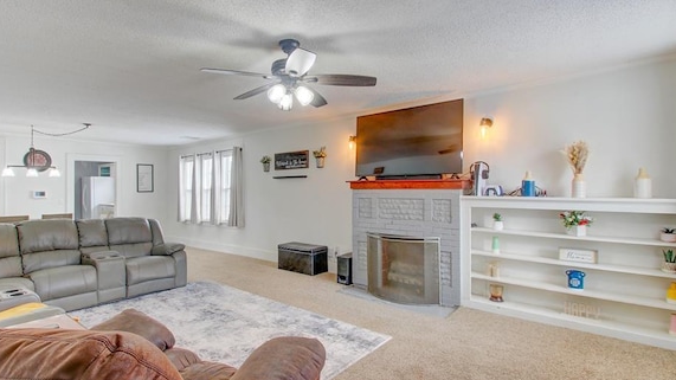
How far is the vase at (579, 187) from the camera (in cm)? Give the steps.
Opposite edges: (578, 173), (578, 198)
True size ≈ 22.5 cm
Size in the image = 198 − 173 = 25 px
Focal length ≈ 350 px
Distance = focal length × true size ÷ size in the image = 350 × 22.5 ÷ 25 = 315.0 cm
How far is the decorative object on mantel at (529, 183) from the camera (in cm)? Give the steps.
Opposite edges: (528, 170), (527, 196)
True size ≈ 26.1 cm
Size in the image = √((528 − 527)² + (196 − 170)²) = 26 px
Distance = focal length × true size ÷ size in the image = 350 × 26.1 ÷ 26 = 351.3 cm
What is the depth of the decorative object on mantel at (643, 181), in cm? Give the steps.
Opposite edges: (642, 167), (642, 198)
True size ≈ 26.6 cm
Size in the image = 198 − 167 = 31 px
Distance = focal length × true size ÷ size in the image = 350 × 26.6 ÷ 31 = 300.3 cm
